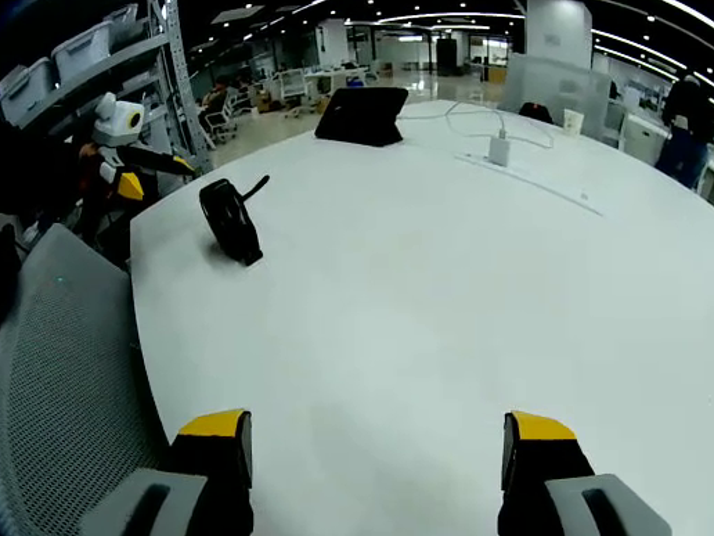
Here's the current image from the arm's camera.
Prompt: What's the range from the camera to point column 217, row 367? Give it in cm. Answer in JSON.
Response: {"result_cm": 22.6}

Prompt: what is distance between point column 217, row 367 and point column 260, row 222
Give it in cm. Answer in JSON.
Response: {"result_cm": 21.9}

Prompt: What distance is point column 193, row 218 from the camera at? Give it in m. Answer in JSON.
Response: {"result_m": 0.441}

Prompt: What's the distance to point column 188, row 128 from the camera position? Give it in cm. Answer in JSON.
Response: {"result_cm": 101.8}

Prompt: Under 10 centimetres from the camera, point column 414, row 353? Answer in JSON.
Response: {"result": false}

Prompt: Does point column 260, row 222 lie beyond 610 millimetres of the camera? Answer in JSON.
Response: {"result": false}

